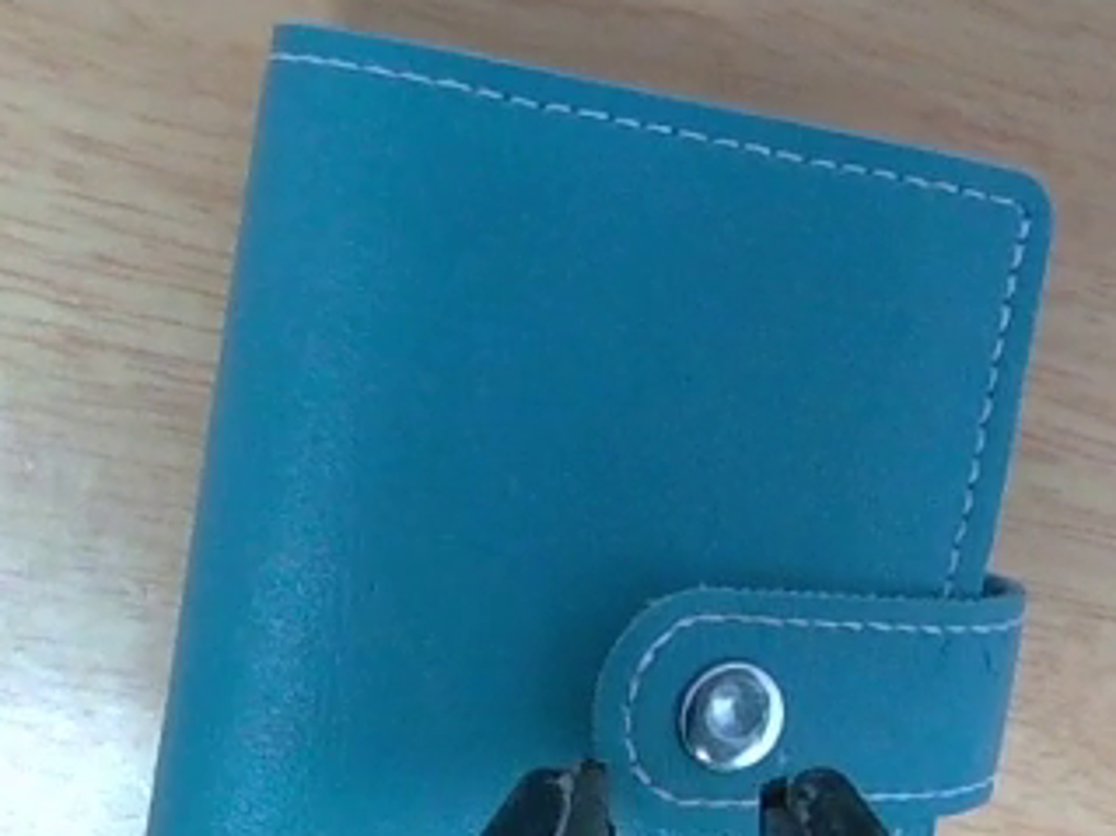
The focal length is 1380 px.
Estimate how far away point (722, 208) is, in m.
0.12
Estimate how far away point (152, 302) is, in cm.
13.1
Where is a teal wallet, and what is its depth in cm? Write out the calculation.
Position in the image: (620, 393)
Endpoints: (182, 598), (1001, 726)
Size in pixels = sqrt((1001 - 182)**2 + (726 - 598)**2) = 829 px
Real size ~ 7.6 cm
Distance = focal length * real size / size in pixels = 1380 * 7.6 / 829 = 12.7 cm
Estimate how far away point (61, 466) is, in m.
0.13
